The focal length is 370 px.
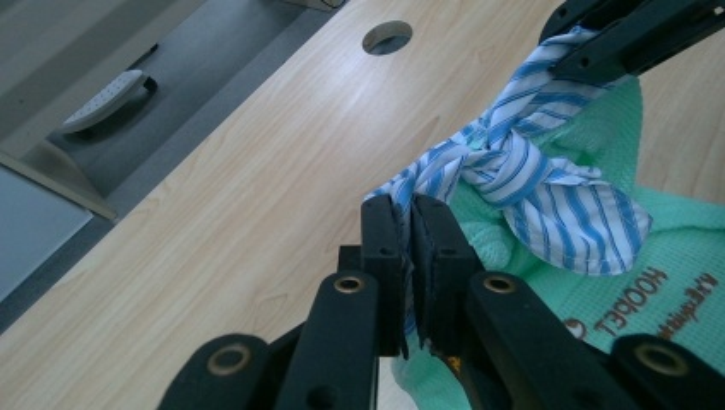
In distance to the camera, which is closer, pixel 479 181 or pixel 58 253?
pixel 479 181

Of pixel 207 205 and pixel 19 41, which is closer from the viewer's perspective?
pixel 207 205

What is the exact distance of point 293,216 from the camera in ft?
0.904

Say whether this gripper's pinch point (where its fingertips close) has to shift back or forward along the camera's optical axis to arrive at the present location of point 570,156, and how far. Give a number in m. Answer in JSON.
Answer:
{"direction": "forward", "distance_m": 0.030}

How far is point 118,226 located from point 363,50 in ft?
0.897

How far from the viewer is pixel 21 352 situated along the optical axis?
0.287 m

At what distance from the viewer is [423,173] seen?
10.1cm

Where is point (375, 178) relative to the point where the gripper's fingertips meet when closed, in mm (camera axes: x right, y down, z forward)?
(-1, -27, 157)

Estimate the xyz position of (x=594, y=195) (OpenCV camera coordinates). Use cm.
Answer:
(7.4, -0.3, 11.8)

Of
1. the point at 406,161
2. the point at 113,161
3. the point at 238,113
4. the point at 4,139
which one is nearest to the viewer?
the point at 406,161

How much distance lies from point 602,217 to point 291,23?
1.527 meters

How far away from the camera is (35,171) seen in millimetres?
992

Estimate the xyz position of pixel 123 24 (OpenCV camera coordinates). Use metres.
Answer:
(-0.651, -0.493, 1.003)

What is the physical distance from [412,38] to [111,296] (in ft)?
1.093

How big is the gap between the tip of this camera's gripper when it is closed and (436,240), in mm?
35

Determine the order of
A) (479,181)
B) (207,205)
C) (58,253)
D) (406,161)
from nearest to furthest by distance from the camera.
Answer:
(479,181) < (406,161) < (207,205) < (58,253)

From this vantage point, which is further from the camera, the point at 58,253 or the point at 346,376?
the point at 58,253

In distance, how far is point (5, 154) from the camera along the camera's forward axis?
94.7cm

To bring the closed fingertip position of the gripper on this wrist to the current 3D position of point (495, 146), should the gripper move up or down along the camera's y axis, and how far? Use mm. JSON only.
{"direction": "up", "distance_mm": 25}

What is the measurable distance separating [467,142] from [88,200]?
51.55 inches

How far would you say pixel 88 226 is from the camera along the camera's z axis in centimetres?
115.7

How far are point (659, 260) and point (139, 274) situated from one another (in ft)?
1.133

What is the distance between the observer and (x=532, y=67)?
110 mm

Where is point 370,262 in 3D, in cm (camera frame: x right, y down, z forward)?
(0.1, 1.2, 7.6)

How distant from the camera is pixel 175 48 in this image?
63.25 inches

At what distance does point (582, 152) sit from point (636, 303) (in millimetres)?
92

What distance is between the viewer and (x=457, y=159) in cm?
9.9
